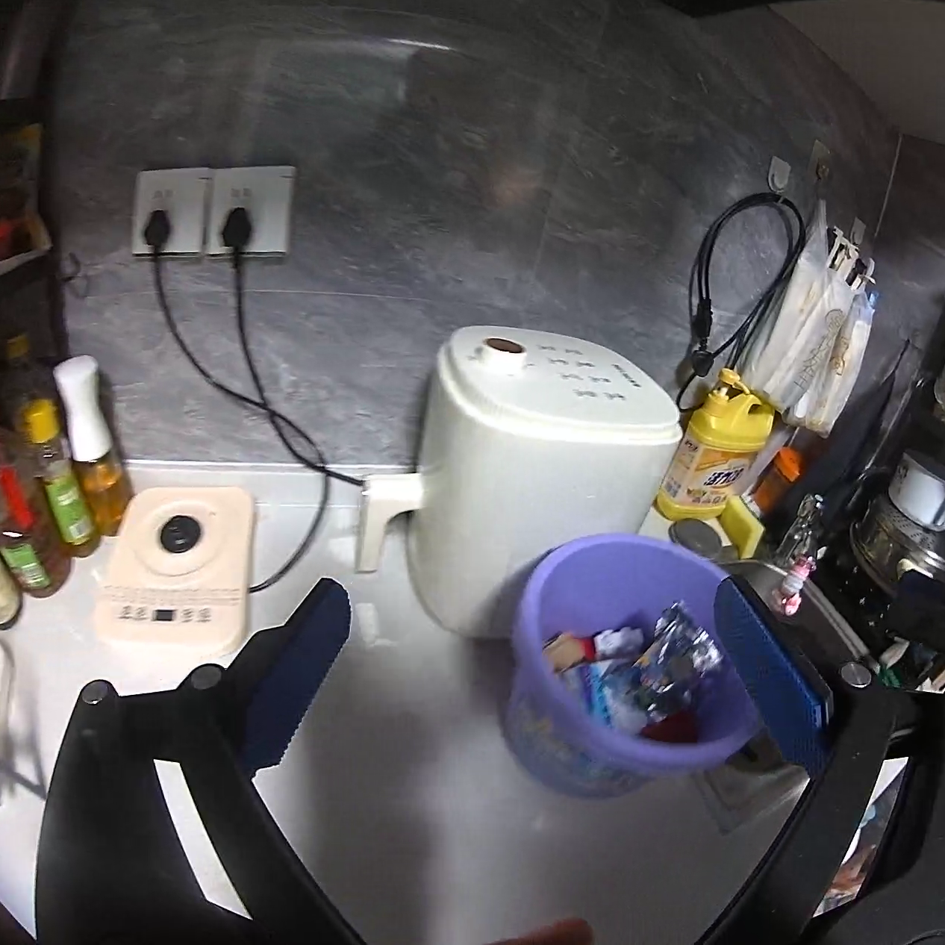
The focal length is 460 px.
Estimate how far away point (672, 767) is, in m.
0.205
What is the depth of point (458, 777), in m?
0.304
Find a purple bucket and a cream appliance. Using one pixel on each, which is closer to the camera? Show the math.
Purple bucket: pixel (598, 582), depth ≈ 36.3 cm
Cream appliance: pixel (549, 437), depth ≈ 30.7 cm
Comparison: 30.7 < 36.3
Closer: cream appliance
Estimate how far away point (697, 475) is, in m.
0.626
